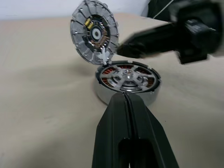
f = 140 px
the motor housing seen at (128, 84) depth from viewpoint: 18.7 centimetres.
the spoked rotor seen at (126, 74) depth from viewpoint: 20.2 centimetres.
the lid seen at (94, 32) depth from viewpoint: 20.8 centimetres.
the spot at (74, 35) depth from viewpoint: 17.9 centimetres.
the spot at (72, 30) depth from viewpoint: 17.7 centimetres.
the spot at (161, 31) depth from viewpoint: 15.0 centimetres.
